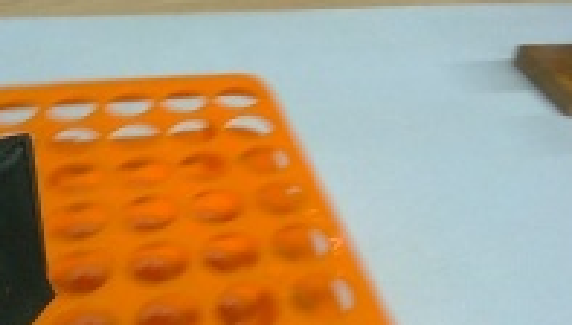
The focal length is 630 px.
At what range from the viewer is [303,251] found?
0.203 meters

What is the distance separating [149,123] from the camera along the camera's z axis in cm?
25.2

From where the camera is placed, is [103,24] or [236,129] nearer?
[236,129]

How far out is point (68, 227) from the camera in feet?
0.665

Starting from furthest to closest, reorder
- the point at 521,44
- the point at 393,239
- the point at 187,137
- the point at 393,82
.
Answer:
the point at 521,44 > the point at 393,82 > the point at 393,239 > the point at 187,137

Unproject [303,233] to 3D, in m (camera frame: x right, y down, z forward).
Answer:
(0.006, 0.023, 0.209)

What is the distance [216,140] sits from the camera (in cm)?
24.6

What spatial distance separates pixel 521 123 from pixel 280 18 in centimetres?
18.3

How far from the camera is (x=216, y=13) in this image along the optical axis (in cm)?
45.0

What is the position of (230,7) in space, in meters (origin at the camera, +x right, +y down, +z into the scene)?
(-0.045, -0.126, 0.508)

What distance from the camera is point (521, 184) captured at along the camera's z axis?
326 mm

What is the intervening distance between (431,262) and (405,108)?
0.411ft

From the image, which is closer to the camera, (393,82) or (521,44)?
(393,82)

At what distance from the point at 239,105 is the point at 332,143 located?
0.211ft

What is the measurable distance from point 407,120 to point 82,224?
212 mm

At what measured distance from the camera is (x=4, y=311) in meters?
0.077

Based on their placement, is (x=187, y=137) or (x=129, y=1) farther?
(x=129, y=1)

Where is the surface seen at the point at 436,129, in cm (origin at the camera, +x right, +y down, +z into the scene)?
(8.6, -1.9, 35.9)

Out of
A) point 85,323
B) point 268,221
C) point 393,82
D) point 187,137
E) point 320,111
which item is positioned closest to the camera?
point 85,323

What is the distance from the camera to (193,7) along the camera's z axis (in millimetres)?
499

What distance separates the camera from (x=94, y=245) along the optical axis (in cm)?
19.6

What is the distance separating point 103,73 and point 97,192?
0.561 ft

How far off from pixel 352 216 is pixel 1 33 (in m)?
0.256
